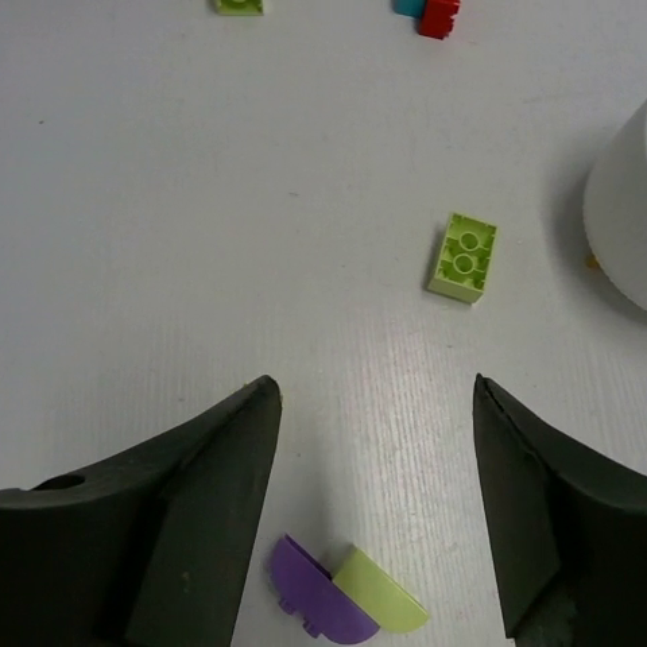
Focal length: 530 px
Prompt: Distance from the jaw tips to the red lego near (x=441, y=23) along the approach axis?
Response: 33.5 cm

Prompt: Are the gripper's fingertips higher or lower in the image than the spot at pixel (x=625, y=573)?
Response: higher

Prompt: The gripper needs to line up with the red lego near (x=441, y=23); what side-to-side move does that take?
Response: right by 3.6 cm

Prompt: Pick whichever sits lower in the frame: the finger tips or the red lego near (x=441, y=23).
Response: the finger tips

